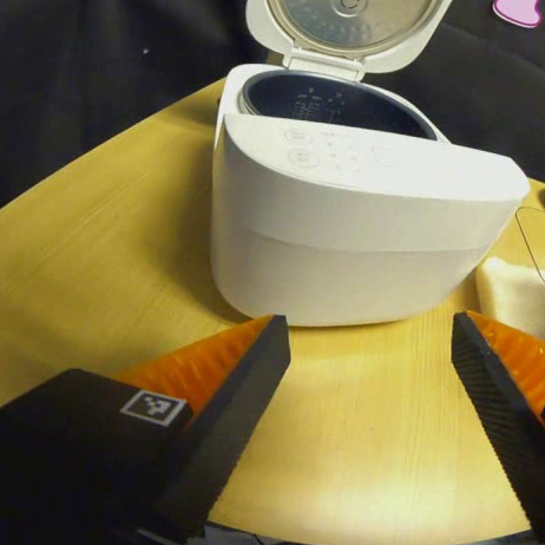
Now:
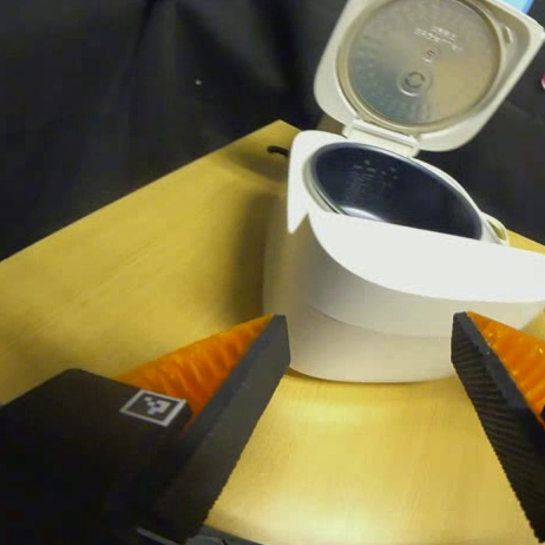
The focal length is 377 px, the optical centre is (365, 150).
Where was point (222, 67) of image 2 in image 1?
[166, 32]
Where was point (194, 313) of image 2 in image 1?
[144, 267]
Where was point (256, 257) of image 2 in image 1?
[206, 204]
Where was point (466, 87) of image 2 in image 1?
[405, 4]
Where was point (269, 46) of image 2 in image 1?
[211, 4]
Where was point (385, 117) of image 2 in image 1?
[324, 42]
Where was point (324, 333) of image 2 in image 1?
[264, 258]
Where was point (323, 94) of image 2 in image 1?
[257, 27]
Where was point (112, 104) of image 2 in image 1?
[63, 84]
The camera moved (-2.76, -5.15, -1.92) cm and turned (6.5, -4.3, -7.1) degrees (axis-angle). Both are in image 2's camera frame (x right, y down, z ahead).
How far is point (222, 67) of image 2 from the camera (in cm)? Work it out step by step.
In image 1: (166, 32)
Lens distortion: too large to triangulate
Depth ≈ 82.8 cm
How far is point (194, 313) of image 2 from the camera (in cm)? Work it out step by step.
In image 1: (144, 267)
Lens distortion: too large to triangulate
Depth ≈ 30.7 cm
